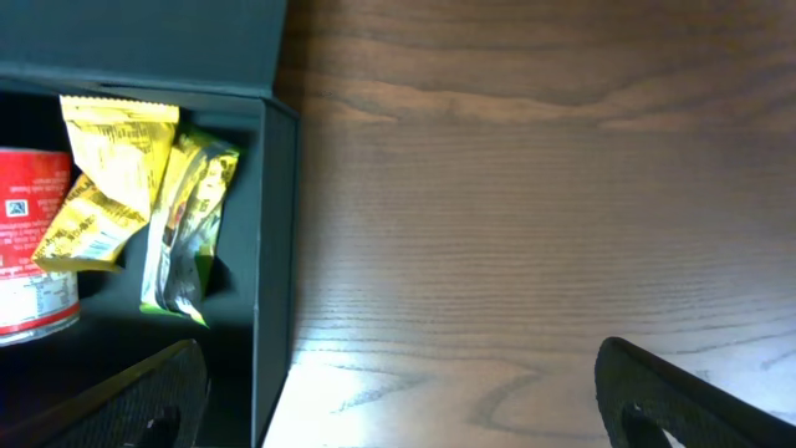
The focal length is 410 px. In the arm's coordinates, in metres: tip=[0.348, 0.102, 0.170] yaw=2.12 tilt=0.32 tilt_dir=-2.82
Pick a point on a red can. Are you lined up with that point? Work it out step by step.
Red can: pixel (40, 309)
Spot straight below the gripper: (376, 242)
Error right in the picture ≈ -0.180 m
Error up in the picture ≈ -0.027 m
Picture right, in the arm's axes = (cos(yaw), sin(yaw)) = (cos(2.12), sin(2.12)) = (-0.522, 0.853)
Picture up, in the arm's axes = (-sin(yaw), cos(yaw)) = (-0.853, -0.522)
Move = error right · picture right + error up · picture up = -0.180 · (-0.522, 0.853) + (-0.027) · (-0.853, -0.522) = (0.117, -0.139) m
New position = tip + move = (0.348, 0.102) + (0.117, -0.139) = (0.465, -0.037) m
Distance to move = √(0.117² + (-0.139)²) = 0.182 m
Lined up (within 0.02 m)? 0.182 ≥ 0.02, so no
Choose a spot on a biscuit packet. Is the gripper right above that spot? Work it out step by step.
Biscuit packet: pixel (203, 159)
Spot straight below the gripper: (376, 242)
Error right in the picture ≈ -0.100 m
Error up in the picture ≈ 0.054 m
Picture right, in the arm's axes = (cos(yaw), sin(yaw)) = (cos(2.12), sin(2.12)) = (-0.522, 0.853)
Picture up, in the arm's axes = (-sin(yaw), cos(yaw)) = (-0.853, -0.522)
Move = error right · picture right + error up · picture up = -0.100 · (-0.522, 0.853) + 0.054 · (-0.853, -0.522) = (0.006, -0.113) m
New position = tip + move = (0.348, 0.102) + (0.006, -0.113) = (0.354, -0.011) m
Distance to move = √(0.006² + (-0.113)²) = 0.113 m
Lined up (within 0.02 m)? 0.113 ≥ 0.02, so no
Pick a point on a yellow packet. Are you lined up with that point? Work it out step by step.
Yellow packet: pixel (95, 224)
Spot straight below the gripper: (376, 242)
Error right in the picture ≈ -0.156 m
Error up in the picture ≈ 0.018 m
Picture right, in the arm's axes = (cos(yaw), sin(yaw)) = (cos(2.12), sin(2.12)) = (-0.522, 0.853)
Picture up, in the arm's axes = (-sin(yaw), cos(yaw)) = (-0.853, -0.522)
Move = error right · picture right + error up · picture up = -0.156 · (-0.522, 0.853) + 0.018 · (-0.853, -0.522) = (0.066, -0.142) m
New position = tip + move = (0.348, 0.102) + (0.066, -0.142) = (0.414, -0.040) m
Distance to move = √(0.066² + (-0.142)²) = 0.157 m
Lined up (within 0.02 m)? 0.157 ≥ 0.02, so no
